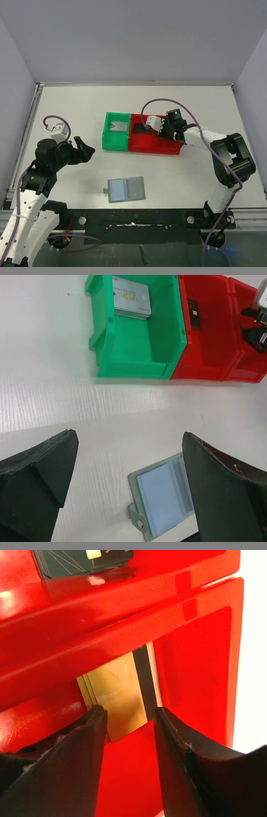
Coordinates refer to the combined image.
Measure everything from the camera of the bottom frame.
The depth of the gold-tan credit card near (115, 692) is 0.163m.
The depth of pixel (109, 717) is 0.165m.
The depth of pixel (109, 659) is 0.074m.
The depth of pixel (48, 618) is 0.060m.
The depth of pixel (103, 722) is 0.129m.
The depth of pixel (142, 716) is 0.182m.
